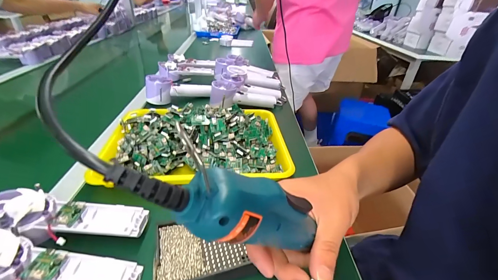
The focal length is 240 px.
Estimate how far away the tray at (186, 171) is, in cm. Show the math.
Endpoints: (84, 175), (296, 167)
Actual size ≈ 41.4 cm
Size in pixels = √((296 − 84)² + (175 − 167)²) = 212 px
Distance = focal length × actual size / size in pixels = 240 × 41.4 / 212 = 46.9 cm
